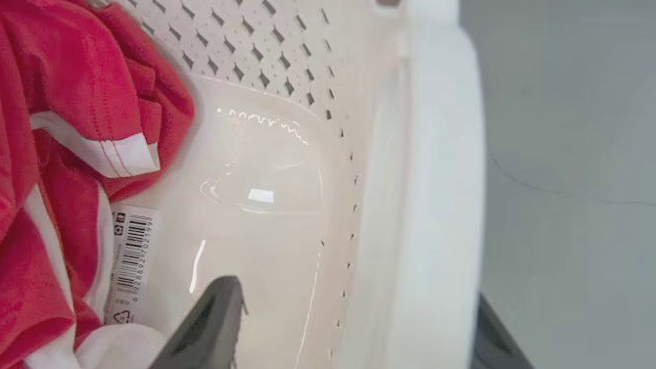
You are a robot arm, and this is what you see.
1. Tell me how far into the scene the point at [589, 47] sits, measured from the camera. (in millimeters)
I'd say 208 millimeters.
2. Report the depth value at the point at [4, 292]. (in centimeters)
Close to 15.8 centimeters.
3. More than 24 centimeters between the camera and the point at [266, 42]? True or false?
False
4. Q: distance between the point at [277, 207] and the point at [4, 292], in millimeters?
The distance is about 103 millimeters.
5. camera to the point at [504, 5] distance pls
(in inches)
Looks like 8.5 inches.
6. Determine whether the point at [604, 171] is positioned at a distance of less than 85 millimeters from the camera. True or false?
False
